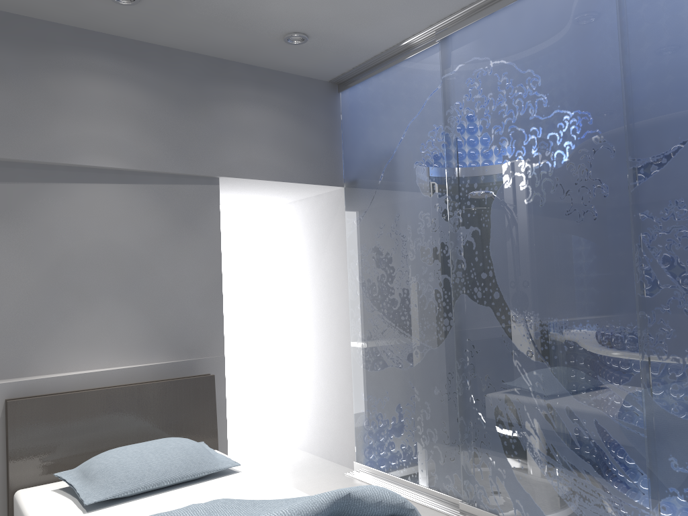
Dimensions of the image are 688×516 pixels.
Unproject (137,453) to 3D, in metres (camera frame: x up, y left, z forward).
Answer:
(-0.89, 0.94, 2.71)

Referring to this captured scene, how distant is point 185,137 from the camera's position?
3555 mm

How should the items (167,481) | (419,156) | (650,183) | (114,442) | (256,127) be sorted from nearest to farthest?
(650,183)
(167,481)
(114,442)
(419,156)
(256,127)

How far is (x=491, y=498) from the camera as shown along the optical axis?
3.12 metres

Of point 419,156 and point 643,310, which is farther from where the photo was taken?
point 419,156

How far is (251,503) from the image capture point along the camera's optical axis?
2315 millimetres

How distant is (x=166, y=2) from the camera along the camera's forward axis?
299cm

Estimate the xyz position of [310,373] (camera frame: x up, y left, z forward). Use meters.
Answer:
(-0.91, 0.27, 4.66)

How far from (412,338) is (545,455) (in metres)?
1.07

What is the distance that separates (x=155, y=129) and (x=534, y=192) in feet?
6.99

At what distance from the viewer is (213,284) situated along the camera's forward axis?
364 cm

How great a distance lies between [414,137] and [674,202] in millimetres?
1635

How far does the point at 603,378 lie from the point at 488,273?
788 mm

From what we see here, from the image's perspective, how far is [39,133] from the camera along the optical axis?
121 inches

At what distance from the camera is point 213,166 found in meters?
3.65

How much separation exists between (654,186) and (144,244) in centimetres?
261

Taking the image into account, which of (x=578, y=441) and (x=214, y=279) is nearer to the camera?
(x=578, y=441)

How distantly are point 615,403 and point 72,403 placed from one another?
2.53 m

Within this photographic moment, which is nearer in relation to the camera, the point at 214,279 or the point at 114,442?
the point at 114,442

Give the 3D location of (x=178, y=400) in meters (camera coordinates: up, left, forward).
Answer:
(-0.78, 0.90, 3.24)

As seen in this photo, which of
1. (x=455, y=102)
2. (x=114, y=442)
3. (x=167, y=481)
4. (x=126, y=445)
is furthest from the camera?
(x=455, y=102)

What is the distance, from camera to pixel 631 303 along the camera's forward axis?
2.50 m

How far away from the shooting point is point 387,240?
3843 millimetres
